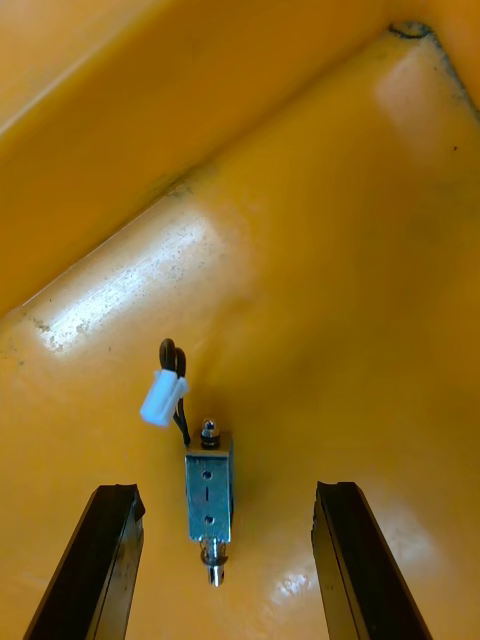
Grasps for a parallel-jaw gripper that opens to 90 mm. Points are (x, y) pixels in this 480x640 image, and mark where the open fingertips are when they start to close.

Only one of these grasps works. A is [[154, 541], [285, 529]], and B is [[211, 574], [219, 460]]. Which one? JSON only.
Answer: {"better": "A", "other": "finger_hits_object"}

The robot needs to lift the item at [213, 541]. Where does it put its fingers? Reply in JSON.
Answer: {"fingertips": [[160, 501], [270, 489]]}

